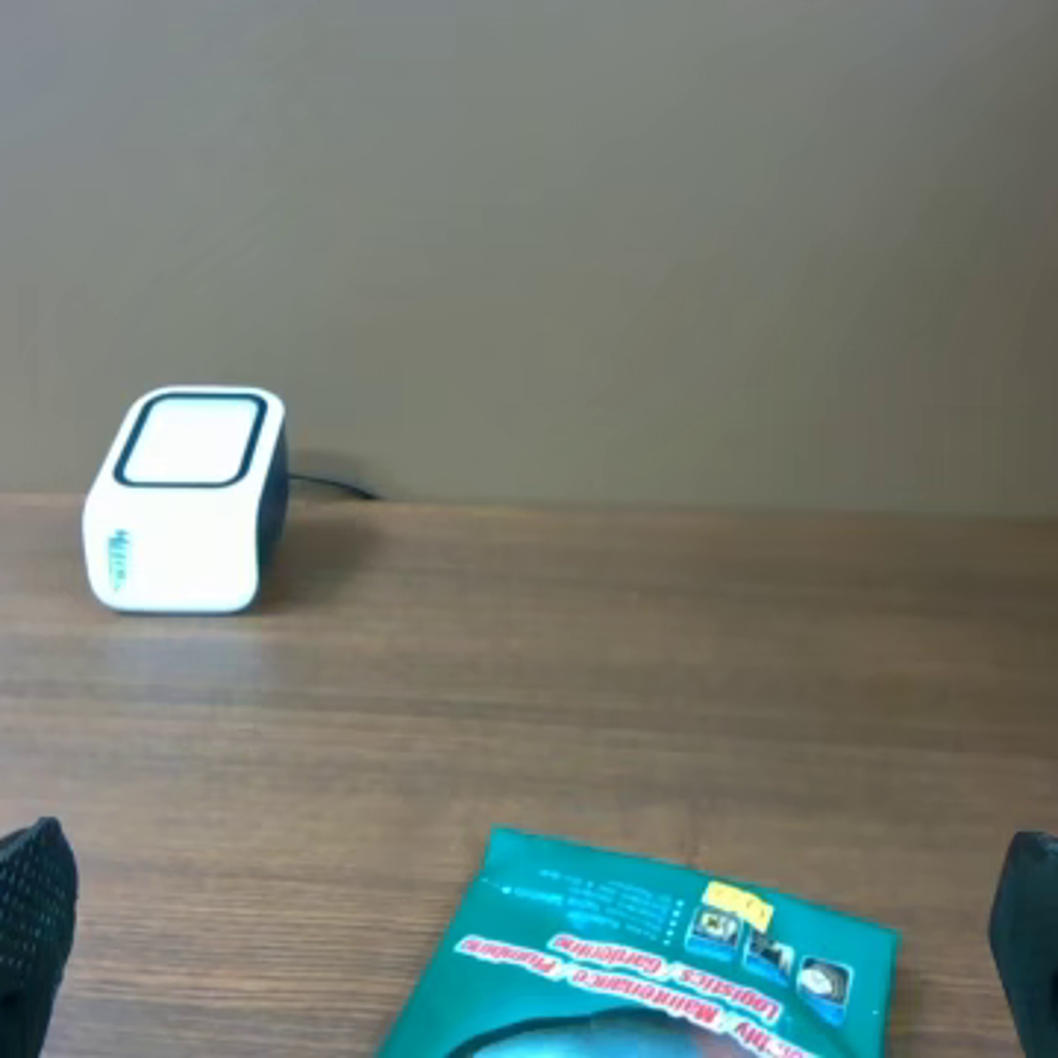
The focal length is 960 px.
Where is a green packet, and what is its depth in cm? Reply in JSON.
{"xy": [618, 956], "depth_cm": 28.1}
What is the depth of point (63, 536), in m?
0.583
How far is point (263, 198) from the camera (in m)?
0.570
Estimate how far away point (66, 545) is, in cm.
57.5
